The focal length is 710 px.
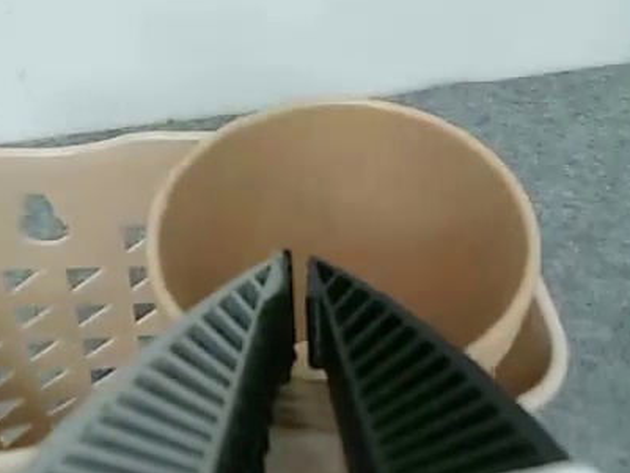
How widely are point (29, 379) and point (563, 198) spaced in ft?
0.912

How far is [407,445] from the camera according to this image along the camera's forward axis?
0.290ft

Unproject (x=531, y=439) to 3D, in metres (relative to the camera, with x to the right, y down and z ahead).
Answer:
(0.026, 0.025, 0.086)

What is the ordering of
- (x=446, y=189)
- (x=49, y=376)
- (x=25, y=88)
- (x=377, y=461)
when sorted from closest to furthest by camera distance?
(x=377, y=461)
(x=446, y=189)
(x=49, y=376)
(x=25, y=88)

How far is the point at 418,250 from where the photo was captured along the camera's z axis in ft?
0.610

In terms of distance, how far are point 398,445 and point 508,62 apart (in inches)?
17.62

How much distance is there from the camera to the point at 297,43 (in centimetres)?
43.2

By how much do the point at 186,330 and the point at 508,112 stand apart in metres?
0.370

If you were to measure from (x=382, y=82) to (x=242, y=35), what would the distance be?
104mm

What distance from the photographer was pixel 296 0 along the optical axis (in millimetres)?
413

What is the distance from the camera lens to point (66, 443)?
0.298 feet

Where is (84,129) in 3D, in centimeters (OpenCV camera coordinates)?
(-13.8, -6.4, 43.4)

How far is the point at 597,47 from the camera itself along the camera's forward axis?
0.506m

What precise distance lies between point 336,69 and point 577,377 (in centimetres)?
24.8

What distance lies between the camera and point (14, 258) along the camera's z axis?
0.206 metres

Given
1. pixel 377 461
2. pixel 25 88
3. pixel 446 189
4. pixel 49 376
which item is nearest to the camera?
pixel 377 461

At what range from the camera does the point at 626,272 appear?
34.6 centimetres

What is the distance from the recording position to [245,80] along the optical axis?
44.1 cm

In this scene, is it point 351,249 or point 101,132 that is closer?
point 351,249

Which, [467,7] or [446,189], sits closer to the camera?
[446,189]

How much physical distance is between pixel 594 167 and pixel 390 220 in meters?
0.263

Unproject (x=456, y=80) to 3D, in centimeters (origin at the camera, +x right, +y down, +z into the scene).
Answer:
(10.0, -11.0, 48.9)
